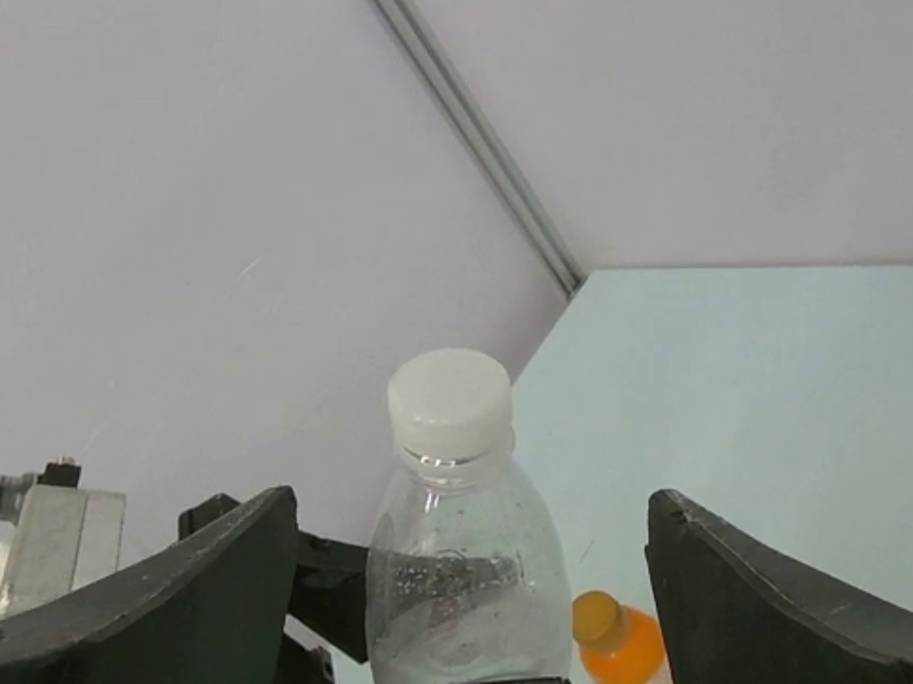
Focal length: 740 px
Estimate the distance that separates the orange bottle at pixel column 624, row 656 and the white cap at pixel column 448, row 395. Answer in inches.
15.0 inches
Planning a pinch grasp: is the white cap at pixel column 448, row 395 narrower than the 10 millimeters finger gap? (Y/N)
N
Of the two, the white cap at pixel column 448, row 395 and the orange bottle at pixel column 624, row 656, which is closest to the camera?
the white cap
